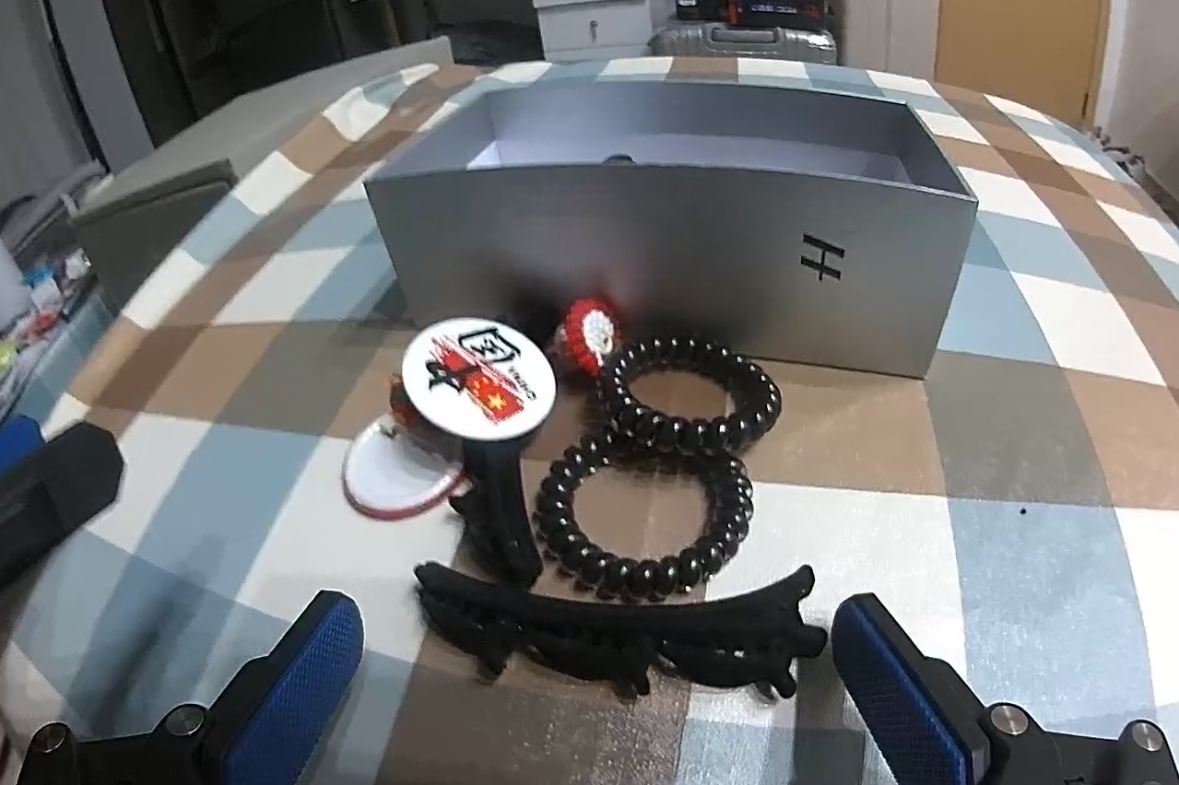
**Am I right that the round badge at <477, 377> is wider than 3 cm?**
yes

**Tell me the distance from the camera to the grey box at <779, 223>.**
13.7 cm

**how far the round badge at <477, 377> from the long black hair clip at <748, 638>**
9.4 cm

